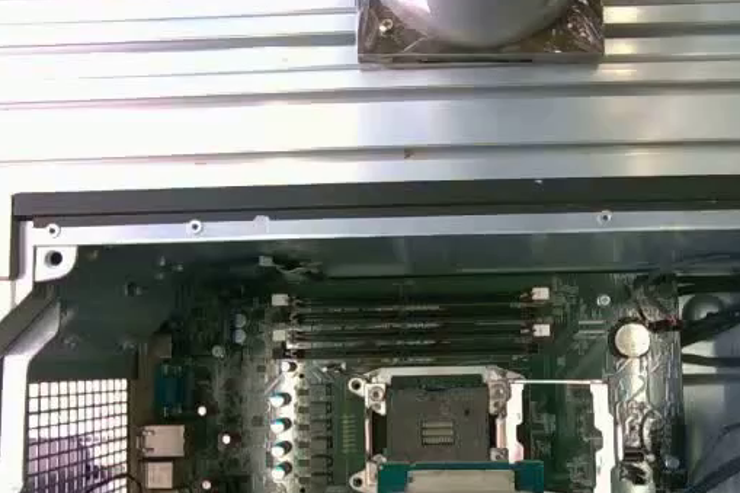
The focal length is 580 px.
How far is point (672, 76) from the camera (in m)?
0.37
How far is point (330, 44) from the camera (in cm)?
38.1
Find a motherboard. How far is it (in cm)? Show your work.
Position in the image: (300, 380)
Endpoints: (137, 427), (682, 427)
Apparent size = 682 - 137 = 545 px
Actual size ≈ 30.5 cm
Distance from the camera = focal length · actual size / apparent size = 580 · 30.5 / 545 = 32.5 cm
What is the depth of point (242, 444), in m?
0.34
